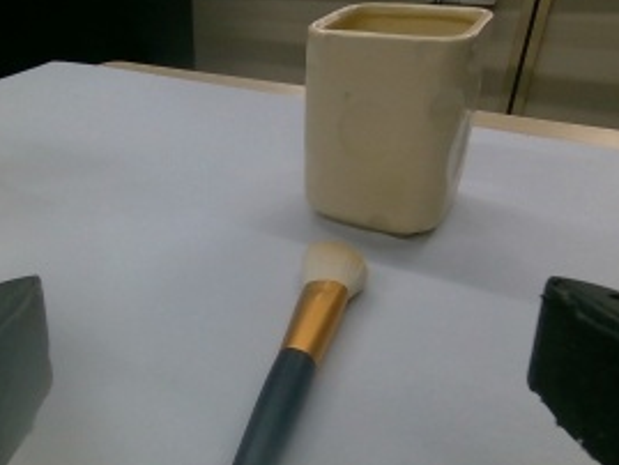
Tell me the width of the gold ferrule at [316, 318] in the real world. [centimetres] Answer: 2.0 cm
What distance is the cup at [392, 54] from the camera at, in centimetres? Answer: 22.9 cm
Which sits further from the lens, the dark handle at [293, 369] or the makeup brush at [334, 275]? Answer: the makeup brush
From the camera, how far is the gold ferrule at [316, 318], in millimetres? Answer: 214 mm
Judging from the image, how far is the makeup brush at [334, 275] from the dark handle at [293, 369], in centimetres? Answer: 5.9 cm
